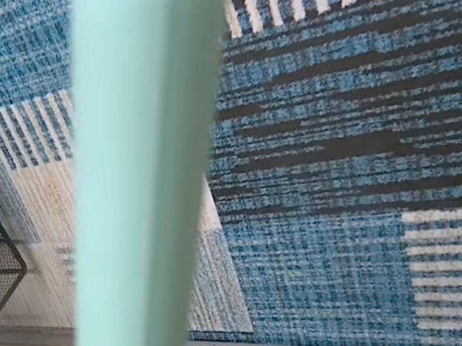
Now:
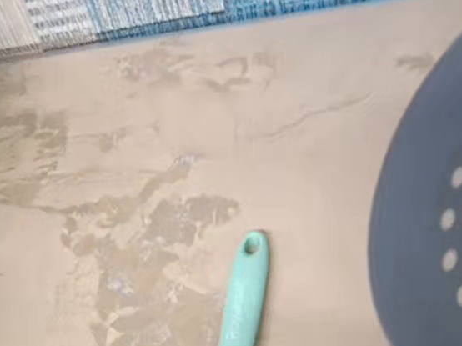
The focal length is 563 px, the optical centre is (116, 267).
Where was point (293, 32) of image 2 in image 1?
out of view
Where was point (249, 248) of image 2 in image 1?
out of view
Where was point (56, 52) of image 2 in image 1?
hidden
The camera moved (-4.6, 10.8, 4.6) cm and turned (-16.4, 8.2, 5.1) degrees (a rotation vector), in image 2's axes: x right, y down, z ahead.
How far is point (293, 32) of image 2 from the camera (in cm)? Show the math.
Match in image 1: out of view, so can't triangulate
Estimated depth ≈ 43.9 cm
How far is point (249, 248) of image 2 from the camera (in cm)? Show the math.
Match in image 1: out of view, so can't triangulate
Estimated depth ≈ 33.9 cm
